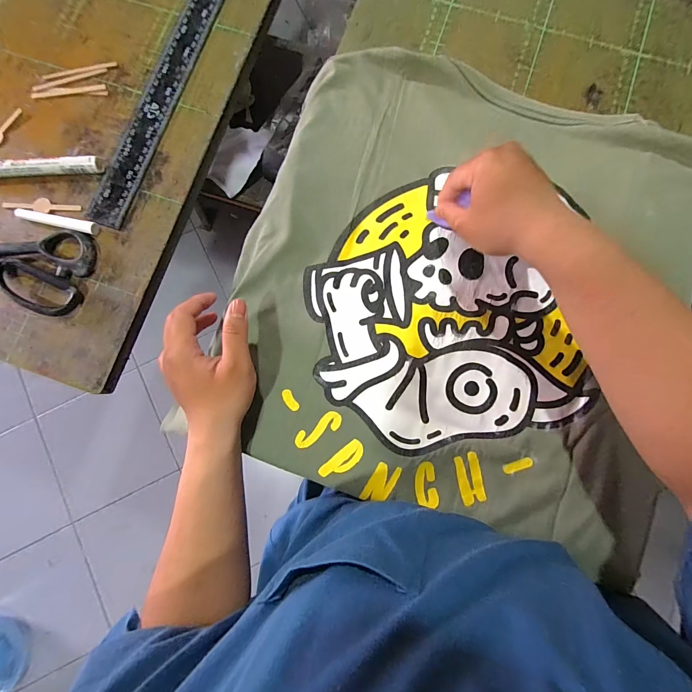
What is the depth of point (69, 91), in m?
0.358
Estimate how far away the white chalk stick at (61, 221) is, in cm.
33.0
